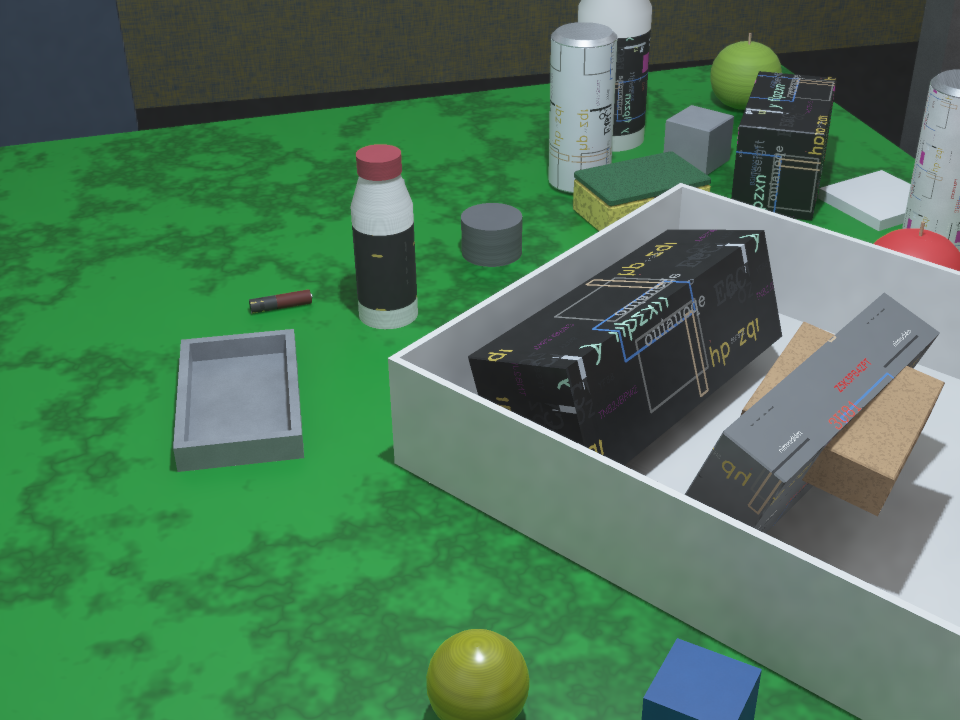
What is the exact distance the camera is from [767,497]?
0.593m

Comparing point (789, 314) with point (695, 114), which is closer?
point (789, 314)

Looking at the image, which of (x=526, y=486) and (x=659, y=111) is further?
(x=659, y=111)

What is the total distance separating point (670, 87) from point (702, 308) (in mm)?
574

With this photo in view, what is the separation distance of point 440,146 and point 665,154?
220 millimetres

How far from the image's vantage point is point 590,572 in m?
0.659

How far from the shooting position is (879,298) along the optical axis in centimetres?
69.8

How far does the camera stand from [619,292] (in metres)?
0.740

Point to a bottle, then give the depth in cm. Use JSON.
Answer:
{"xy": [383, 240], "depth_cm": 83.1}

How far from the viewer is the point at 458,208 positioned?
40.50 inches

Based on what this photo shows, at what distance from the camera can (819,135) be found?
37.83 inches

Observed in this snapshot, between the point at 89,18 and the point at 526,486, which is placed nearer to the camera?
the point at 526,486

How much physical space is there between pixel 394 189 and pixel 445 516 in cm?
23.8

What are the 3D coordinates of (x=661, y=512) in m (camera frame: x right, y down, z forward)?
(0.089, 0.074, 0.604)

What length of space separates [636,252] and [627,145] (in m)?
0.344

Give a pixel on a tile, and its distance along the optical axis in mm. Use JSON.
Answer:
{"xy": [870, 199], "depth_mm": 1011}

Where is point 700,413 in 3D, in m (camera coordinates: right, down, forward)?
(0.138, 0.033, 0.774)

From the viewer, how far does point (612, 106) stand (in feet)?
3.330

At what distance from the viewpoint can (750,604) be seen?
23.25 inches
